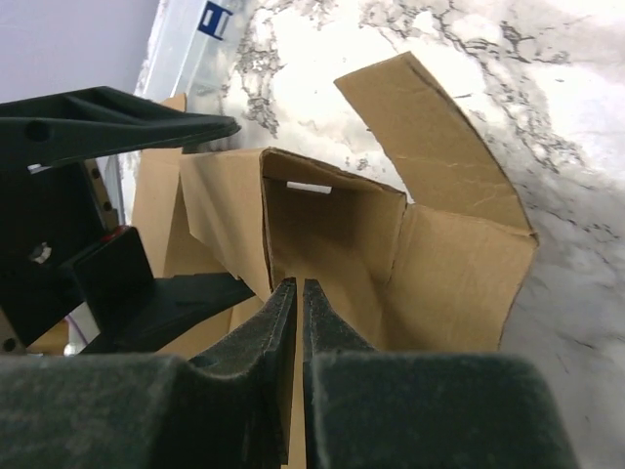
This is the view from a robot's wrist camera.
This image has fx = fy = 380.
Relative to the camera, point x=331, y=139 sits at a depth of 24.4 centimeters.
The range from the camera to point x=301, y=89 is 27.7 centimeters.
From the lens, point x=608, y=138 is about 12.7 centimeters away.
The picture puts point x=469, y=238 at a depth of 13.6 centimeters.
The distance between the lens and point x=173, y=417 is 3.2 centimeters.
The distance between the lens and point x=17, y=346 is 17.0 centimeters.
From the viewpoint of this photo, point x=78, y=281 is 19.7 centimeters away.
